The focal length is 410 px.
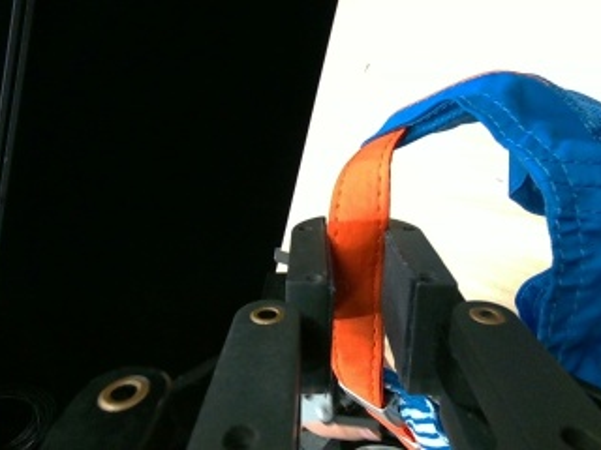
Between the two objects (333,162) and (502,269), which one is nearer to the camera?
(502,269)

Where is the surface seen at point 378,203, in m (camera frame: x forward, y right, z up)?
(0.104, 0.020, 0.006)

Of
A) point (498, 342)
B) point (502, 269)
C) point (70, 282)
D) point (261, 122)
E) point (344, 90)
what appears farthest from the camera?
point (261, 122)

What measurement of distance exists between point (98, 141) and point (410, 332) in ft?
3.855

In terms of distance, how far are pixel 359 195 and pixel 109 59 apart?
1151 millimetres

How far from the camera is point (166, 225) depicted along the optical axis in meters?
1.247

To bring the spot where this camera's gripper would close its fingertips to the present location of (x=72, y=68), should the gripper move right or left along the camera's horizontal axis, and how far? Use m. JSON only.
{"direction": "left", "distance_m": 0.572}

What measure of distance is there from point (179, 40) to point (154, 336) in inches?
35.67

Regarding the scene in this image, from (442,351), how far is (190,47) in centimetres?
123.2

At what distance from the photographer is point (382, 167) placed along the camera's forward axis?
0.346ft

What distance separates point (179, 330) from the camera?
4.520 feet

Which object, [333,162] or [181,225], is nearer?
[333,162]

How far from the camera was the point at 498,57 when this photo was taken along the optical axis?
415 millimetres

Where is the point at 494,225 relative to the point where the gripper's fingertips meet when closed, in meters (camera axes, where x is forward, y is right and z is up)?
(0.290, 0.182, 0.005)

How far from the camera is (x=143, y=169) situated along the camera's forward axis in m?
1.167

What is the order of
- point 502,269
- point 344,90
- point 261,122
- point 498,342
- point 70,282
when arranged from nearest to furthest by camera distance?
point 498,342, point 502,269, point 344,90, point 70,282, point 261,122

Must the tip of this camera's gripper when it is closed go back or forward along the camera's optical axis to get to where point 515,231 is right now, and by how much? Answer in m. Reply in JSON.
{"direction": "forward", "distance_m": 0.271}

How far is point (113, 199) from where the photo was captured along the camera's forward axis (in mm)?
1149

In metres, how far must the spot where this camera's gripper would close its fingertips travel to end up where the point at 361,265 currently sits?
0.007

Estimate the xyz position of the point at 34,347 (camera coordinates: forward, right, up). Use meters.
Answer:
(1.165, -0.743, -0.345)

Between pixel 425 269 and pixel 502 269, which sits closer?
pixel 425 269

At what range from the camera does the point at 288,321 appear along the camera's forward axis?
72 mm

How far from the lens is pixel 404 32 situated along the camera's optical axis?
530 mm

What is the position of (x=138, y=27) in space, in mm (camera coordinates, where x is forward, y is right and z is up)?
(1069, -420, 514)

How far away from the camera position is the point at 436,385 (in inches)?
3.14

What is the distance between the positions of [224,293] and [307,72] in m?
0.796

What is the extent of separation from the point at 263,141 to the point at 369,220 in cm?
126.3
